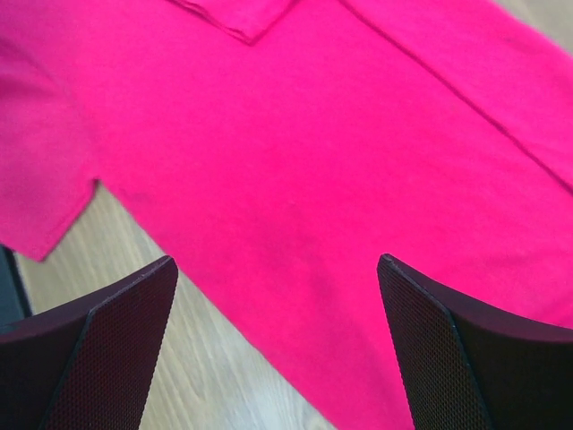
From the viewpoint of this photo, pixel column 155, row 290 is 0.126 metres away.
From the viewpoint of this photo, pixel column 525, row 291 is 0.282 metres away.
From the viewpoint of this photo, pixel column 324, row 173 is 0.304 metres away.
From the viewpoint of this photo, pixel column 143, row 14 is 0.331 metres away.
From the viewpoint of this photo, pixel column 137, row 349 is 0.111 metres away.
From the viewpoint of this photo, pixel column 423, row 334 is 0.099 metres away.
